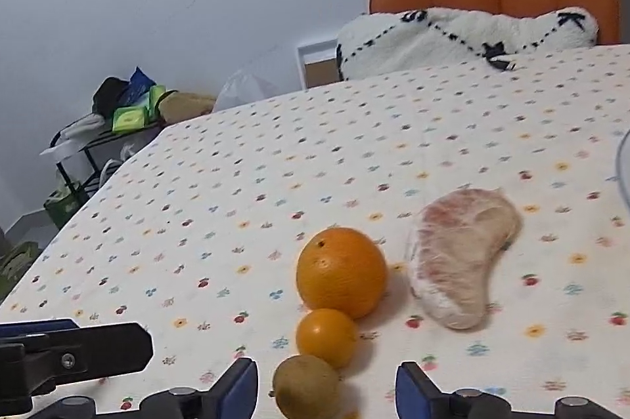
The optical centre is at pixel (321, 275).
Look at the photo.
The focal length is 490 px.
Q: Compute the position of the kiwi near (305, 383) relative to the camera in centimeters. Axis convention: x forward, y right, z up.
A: [17.2, -0.7, -4.7]
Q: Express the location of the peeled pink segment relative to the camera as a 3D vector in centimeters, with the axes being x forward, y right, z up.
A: [22.6, 6.3, 0.8]
